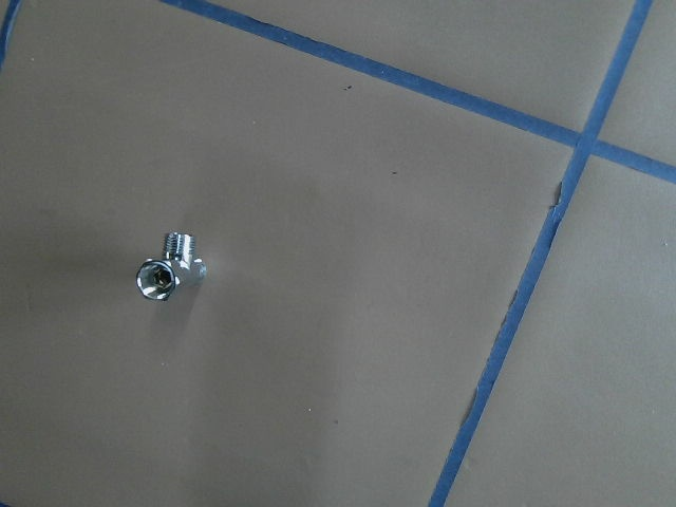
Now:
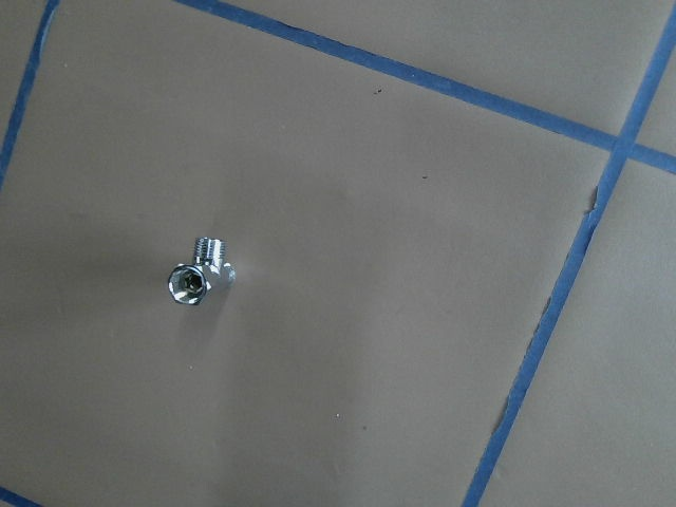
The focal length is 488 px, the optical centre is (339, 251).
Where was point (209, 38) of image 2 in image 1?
[178, 33]
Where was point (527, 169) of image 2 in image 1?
[494, 165]
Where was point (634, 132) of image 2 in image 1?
[596, 129]
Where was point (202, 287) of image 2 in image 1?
[171, 283]
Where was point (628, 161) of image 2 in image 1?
[591, 157]
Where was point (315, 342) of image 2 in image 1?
[286, 337]
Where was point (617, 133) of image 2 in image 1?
[580, 130]
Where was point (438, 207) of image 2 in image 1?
[408, 202]
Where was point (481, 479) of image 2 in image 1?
[450, 469]
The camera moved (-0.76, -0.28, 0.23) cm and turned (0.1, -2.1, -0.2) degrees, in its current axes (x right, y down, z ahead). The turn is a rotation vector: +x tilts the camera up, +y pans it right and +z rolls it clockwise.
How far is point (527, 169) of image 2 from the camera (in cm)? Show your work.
Match in image 1: (494, 165)
Lens distortion: small
Without the rotation = (494, 165) rotated by (-0.1, 2.1, 0.2) degrees = (514, 165)
Disparity in x = 514 - 527 = -13 px
Pixels from centre = 514 - 339 = 175 px
Depth = (focal length · move right - pixels from centre · move ahead) / disparity = (488 · (-0.76) - 175 · 0.23) / (-13) = (-370.88 - 40.25) / (-13) = -411.13 / (-13) = 31.6 cm
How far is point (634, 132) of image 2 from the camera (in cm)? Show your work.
Match in image 1: (596, 129)
Lens distortion: small
Without the rotation = (596, 129) rotated by (-0.1, 2.1, 0.2) degrees = (620, 128)
Disparity in x = 620 - 634 = -14 px
Pixels from centre = 620 - 339 = 281 px
Depth = (focal length · move right - pixels from centre · move ahead) / disparity = (488 · (-0.76) - 281 · 0.23) / (-14) = (-370.88 - 64.63) / (-14) = -435.51 / (-14) = 31.1 cm
